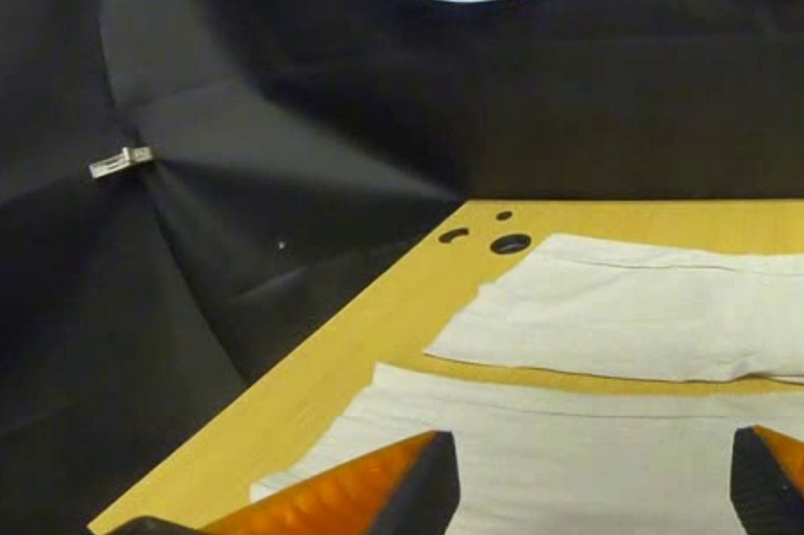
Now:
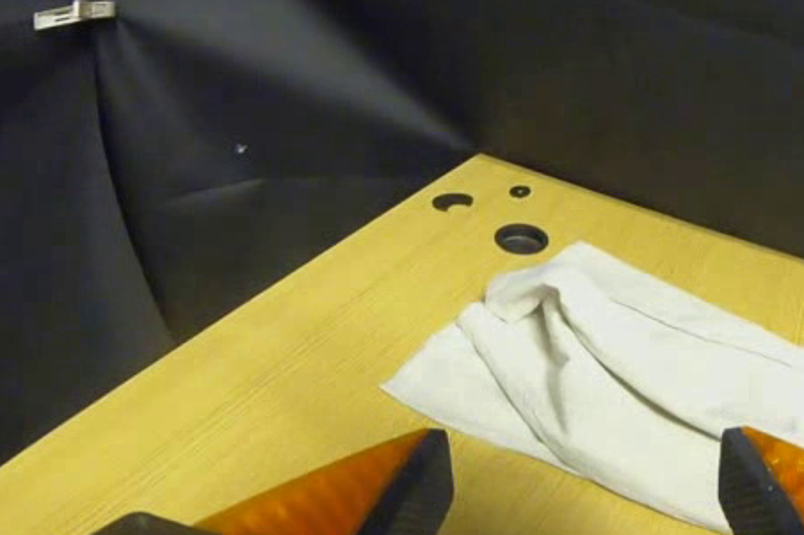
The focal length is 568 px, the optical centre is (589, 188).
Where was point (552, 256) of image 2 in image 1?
[533, 249]
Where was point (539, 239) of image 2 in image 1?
[523, 240]
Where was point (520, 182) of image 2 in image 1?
[503, 209]
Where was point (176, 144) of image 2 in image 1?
[228, 247]
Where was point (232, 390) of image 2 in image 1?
[315, 389]
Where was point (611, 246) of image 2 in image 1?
[577, 230]
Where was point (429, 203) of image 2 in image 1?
[436, 241]
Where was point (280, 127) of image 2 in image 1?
[306, 215]
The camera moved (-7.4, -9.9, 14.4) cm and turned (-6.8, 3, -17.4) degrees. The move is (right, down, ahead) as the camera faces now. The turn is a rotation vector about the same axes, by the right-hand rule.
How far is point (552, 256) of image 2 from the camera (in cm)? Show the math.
In image 1: (533, 249)
Lens distortion: too large to triangulate
Depth ≈ 55.5 cm
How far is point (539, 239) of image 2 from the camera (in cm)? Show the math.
In image 1: (523, 240)
Lens distortion: too large to triangulate
Depth ≈ 57.7 cm
